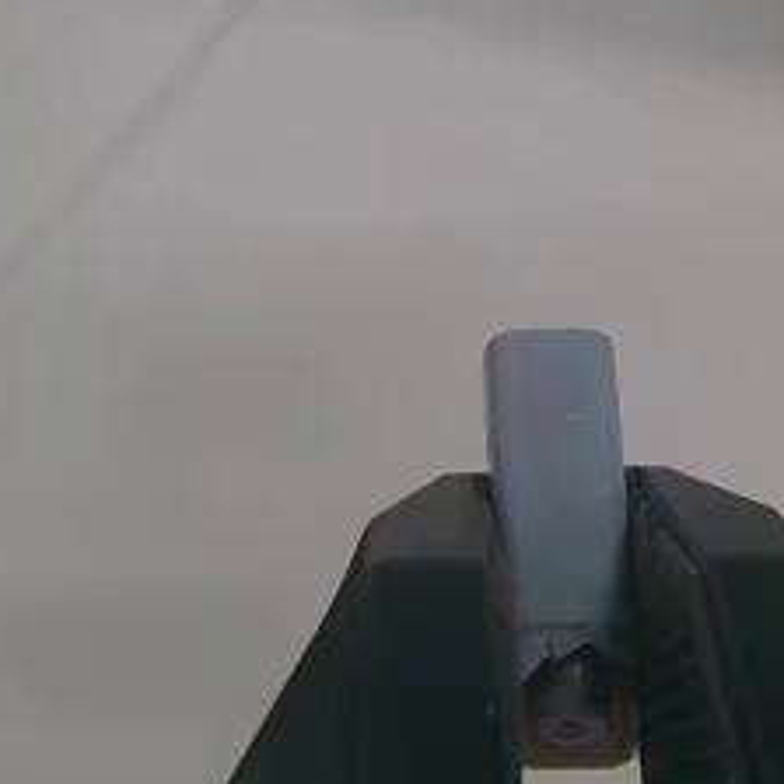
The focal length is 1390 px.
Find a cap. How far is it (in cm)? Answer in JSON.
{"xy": [558, 484], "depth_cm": 9.3}
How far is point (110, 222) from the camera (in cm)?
24.7
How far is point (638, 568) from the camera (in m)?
0.089
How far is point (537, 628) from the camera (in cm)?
8.9
